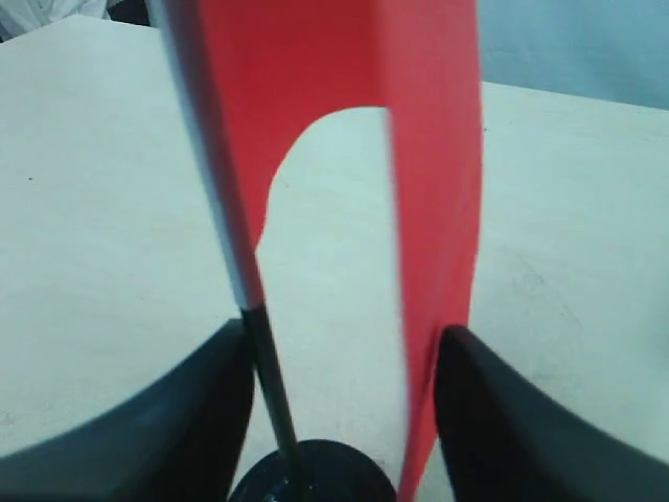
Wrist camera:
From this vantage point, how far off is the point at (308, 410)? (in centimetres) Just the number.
22.4

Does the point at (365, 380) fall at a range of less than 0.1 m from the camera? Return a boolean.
false

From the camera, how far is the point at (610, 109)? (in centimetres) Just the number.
39.7

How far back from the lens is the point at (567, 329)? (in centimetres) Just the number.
24.6

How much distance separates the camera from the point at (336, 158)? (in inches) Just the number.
14.8

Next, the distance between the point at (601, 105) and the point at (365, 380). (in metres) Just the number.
0.305

